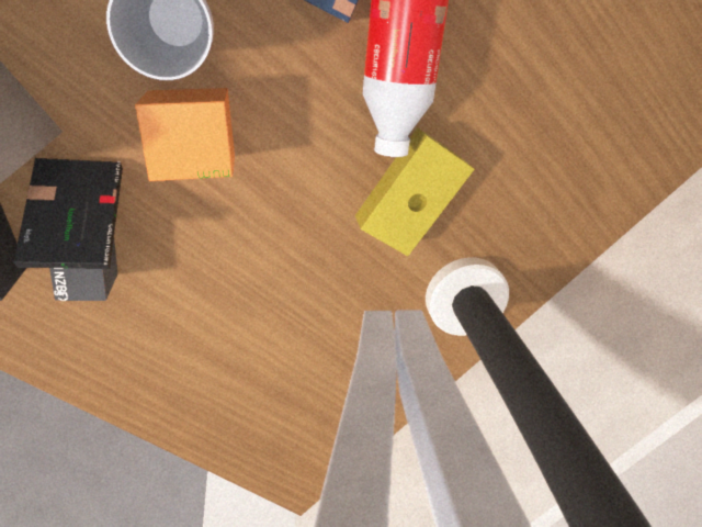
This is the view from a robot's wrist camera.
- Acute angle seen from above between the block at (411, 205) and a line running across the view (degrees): 55
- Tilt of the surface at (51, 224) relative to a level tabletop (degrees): 51
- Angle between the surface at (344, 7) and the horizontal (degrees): 0
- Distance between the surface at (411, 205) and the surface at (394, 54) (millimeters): 150
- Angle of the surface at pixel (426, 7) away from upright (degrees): 79
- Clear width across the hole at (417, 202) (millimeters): 18
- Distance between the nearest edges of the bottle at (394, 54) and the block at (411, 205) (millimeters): 5
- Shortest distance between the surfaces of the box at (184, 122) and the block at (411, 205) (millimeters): 130
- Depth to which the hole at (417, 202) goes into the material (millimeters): 12
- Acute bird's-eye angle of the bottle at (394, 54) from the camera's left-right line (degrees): 85
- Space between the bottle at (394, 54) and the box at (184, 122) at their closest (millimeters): 114
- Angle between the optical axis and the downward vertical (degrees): 29
